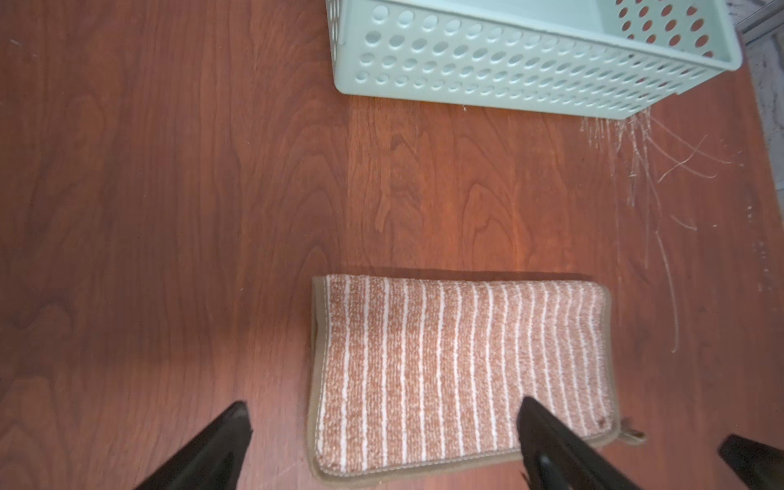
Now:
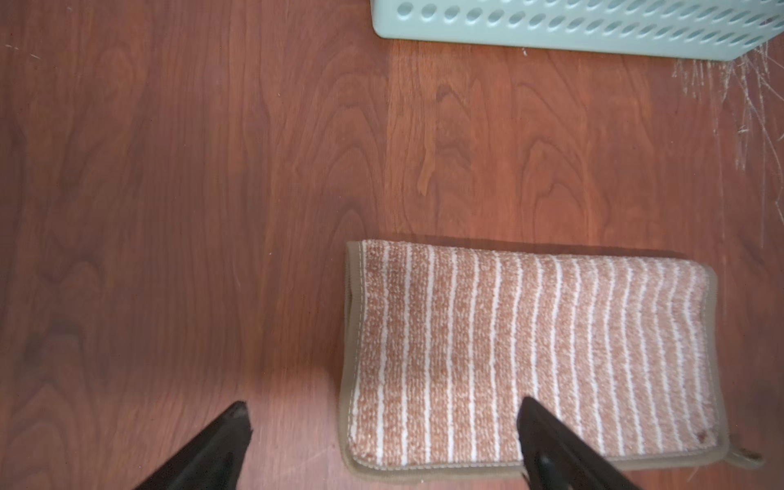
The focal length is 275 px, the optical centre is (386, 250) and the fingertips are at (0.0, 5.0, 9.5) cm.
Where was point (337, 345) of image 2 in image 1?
[305, 369]
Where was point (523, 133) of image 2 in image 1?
[464, 177]
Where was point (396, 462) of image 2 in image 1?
[357, 468]
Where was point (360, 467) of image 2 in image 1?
[326, 476]
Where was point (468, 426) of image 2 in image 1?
[419, 431]
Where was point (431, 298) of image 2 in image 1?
[387, 324]
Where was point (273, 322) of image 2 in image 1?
[245, 351]
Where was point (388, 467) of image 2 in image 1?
[350, 473]
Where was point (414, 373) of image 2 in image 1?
[373, 390]
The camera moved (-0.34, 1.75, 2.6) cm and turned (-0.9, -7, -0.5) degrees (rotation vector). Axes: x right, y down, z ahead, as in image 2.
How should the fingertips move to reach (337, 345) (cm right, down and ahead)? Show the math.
Match in image 1: (305, 369)
Lens distortion: small, but non-square pixels can throw off triangulation
Depth ≈ 15.6 cm
Right of the camera ≈ -2.8 cm
Down from the camera ≈ 5.1 cm
Offset = (right, down, depth) - fingertips = (-2.8, 5.1, 15.6) - (0.0, 5.0, 9.5) = (-2.8, 0.1, 6.1) cm
Between the fingers? no
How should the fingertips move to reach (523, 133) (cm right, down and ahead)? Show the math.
Match in image 1: (464, 177)
Lens distortion: small
Corrected for the turn = (464, 177) rotated by (0.9, 7, 0.5) degrees = (503, 170)
Shift in y = 170 - 133 = 37 px
Pixels from centre = 170 - 250 = -80 px
Depth = (focal length × move down - pixels from centre × move ahead) / shift = (275 × 1.75 - (-80) × 2.6) / 37 = (481.25 - (-208)) / 37 = 689.25 / 37 = 18.6 cm
Right of the camera ≈ 9.3 cm
Down from the camera ≈ -7.5 cm
Offset = (right, down, depth) - fingertips = (9.3, -7.5, 18.6) - (0.0, 5.0, 9.5) = (9.3, -12.5, 9.1) cm
Between the fingers? no
